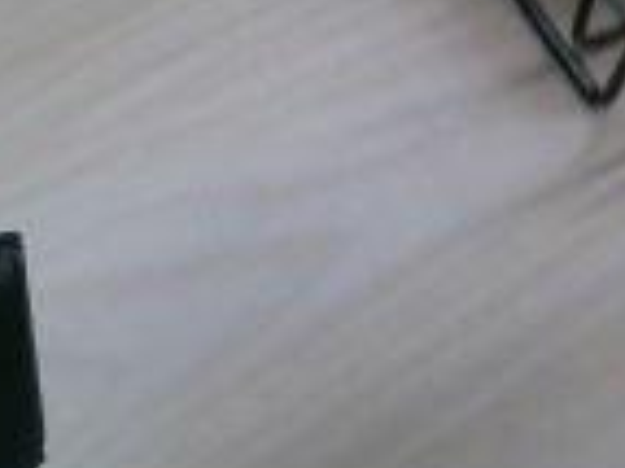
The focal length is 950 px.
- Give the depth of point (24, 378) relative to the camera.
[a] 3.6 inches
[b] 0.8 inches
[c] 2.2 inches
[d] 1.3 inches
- a
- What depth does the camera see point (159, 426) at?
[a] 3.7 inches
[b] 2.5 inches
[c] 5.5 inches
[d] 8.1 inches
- d
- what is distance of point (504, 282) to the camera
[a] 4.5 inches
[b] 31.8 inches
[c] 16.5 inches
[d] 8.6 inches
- d
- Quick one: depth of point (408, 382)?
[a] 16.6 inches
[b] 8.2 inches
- b
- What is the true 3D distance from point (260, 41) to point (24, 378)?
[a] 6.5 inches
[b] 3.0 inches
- a
